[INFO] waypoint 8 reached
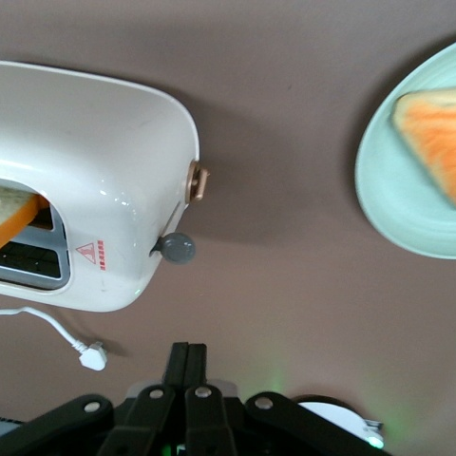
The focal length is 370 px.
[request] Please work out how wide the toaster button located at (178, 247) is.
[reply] ~1.0in
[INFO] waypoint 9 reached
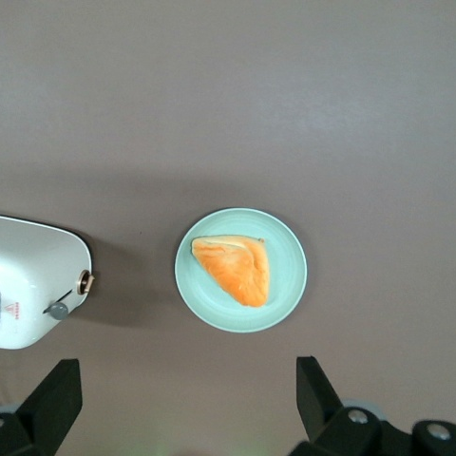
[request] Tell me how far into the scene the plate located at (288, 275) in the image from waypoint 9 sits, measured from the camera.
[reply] ~22.1in
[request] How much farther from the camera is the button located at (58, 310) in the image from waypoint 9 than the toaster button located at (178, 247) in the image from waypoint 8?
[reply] 8.9in
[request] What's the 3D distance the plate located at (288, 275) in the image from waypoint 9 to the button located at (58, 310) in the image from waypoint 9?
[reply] ~13.0in
